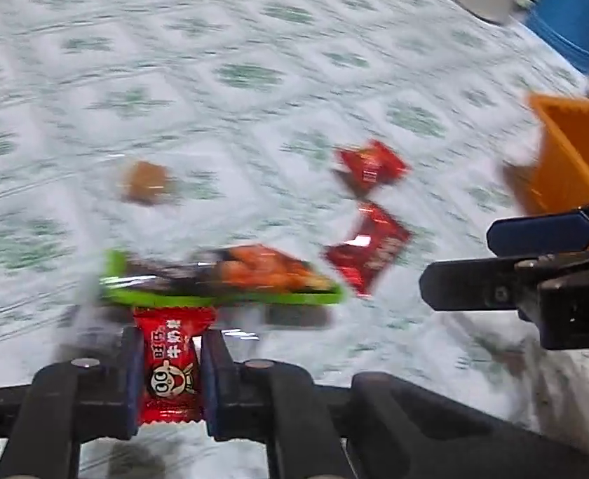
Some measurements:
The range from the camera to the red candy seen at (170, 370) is 5.4 in.
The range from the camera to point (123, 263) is 8.4 in.
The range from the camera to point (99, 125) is 12.5 in.
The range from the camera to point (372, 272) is 11.4 in.
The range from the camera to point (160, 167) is 11.4 in.
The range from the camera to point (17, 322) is 8.7 in.
